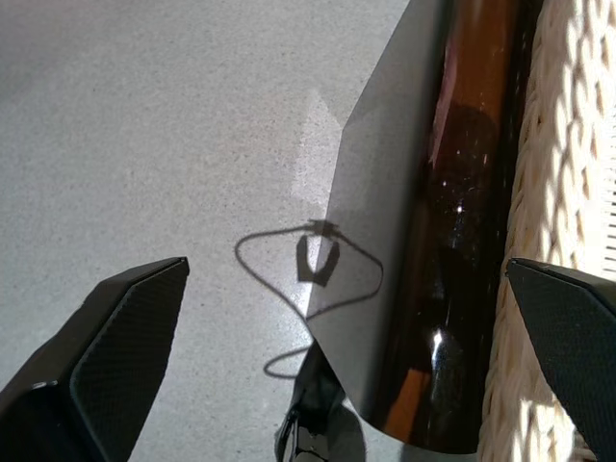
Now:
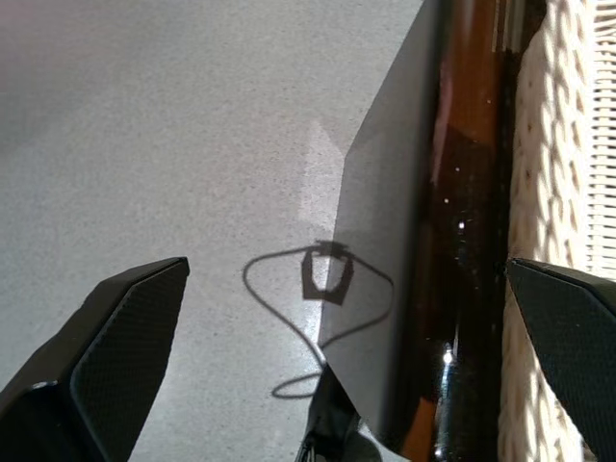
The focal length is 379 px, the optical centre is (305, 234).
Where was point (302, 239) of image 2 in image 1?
[295, 211]
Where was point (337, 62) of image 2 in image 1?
[339, 27]
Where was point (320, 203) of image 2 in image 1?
[314, 176]
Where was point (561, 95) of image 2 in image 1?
[587, 47]
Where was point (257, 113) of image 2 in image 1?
[254, 78]
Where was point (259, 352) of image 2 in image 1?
[247, 324]
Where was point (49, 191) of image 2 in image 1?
[34, 151]
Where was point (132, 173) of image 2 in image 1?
[121, 136]
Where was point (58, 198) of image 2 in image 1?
[43, 159]
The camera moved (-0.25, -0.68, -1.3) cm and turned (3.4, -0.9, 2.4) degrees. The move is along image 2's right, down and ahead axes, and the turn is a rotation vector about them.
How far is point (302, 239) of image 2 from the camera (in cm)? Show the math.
Same point in image 1: (295, 211)
Lens distortion: small
Corrected for the turn = (295, 211) rotated by (-3.4, 0.9, -2.4) degrees = (300, 234)
Disparity in y = 234 − 239 = -5 px, too small to triangulate
Estimated depth ≈ 56.3 cm
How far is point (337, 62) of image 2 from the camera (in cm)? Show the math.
Same point in image 1: (339, 27)
Lens distortion: small
Corrected for the turn = (339, 27) rotated by (-3.4, 0.9, -2.4) degrees = (336, 54)
Disparity in y = 54 − 62 = -8 px, too small to triangulate
Estimated depth ≈ 59.4 cm
